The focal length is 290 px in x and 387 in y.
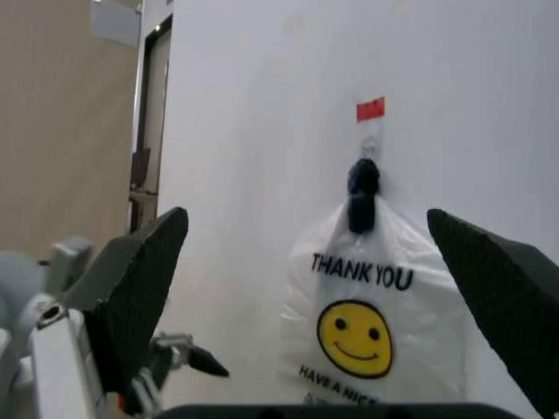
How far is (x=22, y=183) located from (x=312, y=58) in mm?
1968

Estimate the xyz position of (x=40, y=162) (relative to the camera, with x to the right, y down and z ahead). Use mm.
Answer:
(-1484, -219, 1763)

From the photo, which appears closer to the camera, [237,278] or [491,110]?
[491,110]

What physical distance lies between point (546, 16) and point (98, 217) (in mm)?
2224

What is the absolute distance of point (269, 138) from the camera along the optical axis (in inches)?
25.94

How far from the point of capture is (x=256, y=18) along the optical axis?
0.721 metres

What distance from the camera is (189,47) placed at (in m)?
0.955

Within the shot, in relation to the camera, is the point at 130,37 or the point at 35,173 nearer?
the point at 35,173

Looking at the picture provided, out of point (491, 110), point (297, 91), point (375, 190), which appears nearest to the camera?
point (491, 110)

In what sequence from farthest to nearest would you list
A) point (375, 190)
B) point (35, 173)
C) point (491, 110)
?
1. point (35, 173)
2. point (375, 190)
3. point (491, 110)

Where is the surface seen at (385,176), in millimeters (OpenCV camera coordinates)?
(172, -40, 470)

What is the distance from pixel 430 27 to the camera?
1.447 ft

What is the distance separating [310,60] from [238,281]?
0.405 meters

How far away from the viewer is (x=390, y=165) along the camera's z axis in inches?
18.38

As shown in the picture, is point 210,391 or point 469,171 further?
point 210,391

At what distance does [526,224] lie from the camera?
0.348 m

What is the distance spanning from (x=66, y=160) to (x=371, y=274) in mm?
2076

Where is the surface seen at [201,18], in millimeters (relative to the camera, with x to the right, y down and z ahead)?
(-248, -457, 915)

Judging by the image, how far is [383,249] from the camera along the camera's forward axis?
0.449 metres

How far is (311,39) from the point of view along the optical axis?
59.7 centimetres

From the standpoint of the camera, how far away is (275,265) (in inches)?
24.25

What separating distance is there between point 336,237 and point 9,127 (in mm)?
2114

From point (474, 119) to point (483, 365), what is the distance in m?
0.242
